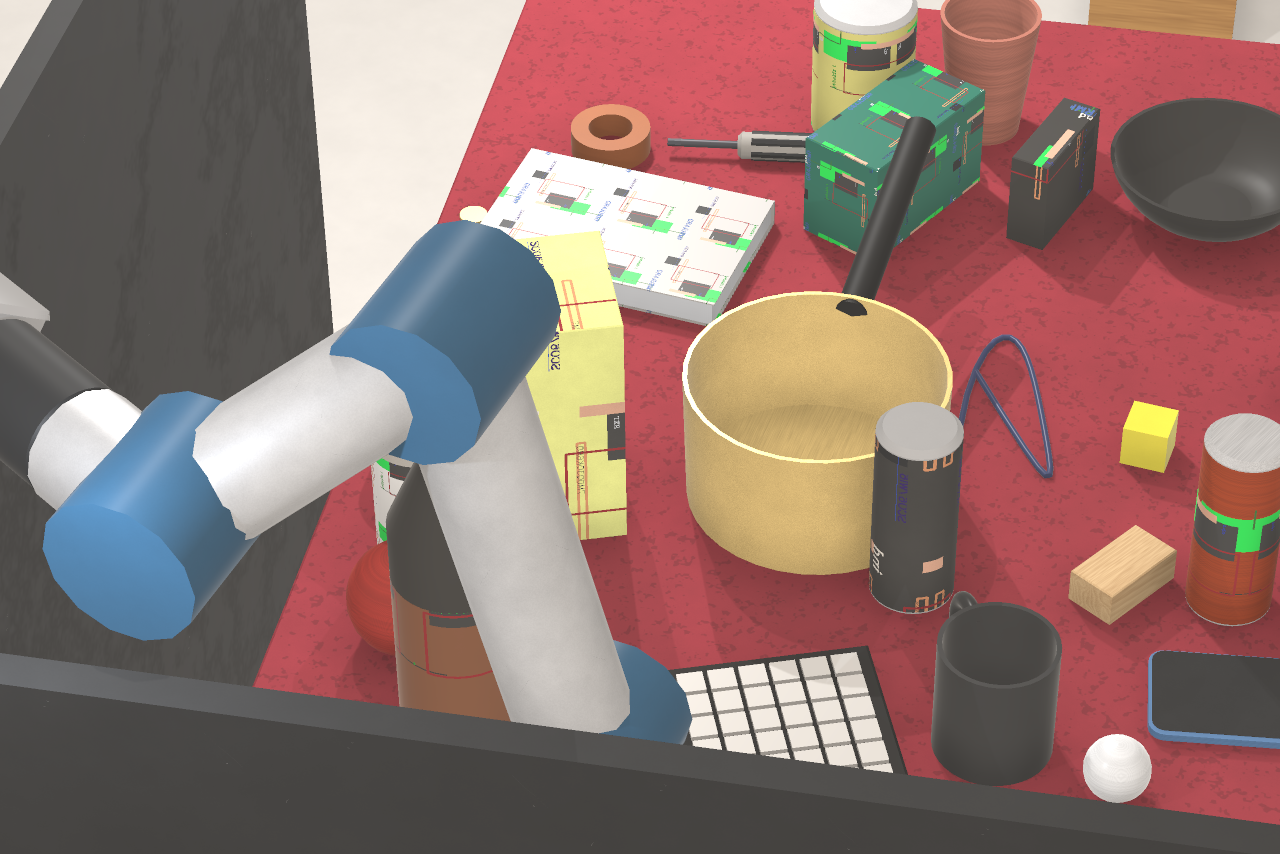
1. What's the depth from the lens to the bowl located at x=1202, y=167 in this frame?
2.52 metres
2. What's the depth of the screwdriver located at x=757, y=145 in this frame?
2.53 metres
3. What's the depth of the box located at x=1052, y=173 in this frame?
2.42 metres
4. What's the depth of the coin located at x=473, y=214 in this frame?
2.50 metres
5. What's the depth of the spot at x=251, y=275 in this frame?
2.76 metres
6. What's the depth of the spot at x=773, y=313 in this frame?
2.28 metres
